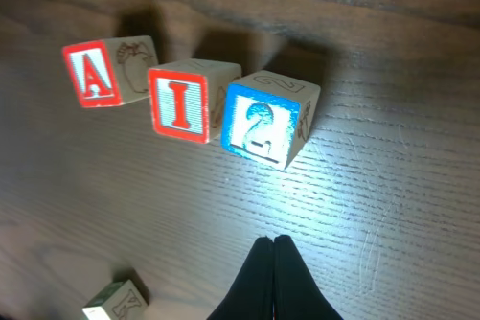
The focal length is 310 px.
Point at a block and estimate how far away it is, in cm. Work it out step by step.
Position in the image: (109, 62)
Endpoints: (107, 39), (118, 105)
Span in pixels = √((118 - 107)² + (105 - 39)²) = 67 px
Physical span ≈ 3.0 cm
Depth = focal length × physical span / span in pixels = 310 × 3.0 / 67 = 13.9 cm
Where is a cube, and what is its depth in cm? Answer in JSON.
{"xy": [270, 102], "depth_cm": 11.4}
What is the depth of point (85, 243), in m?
0.265
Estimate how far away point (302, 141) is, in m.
0.137
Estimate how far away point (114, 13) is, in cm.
16.6
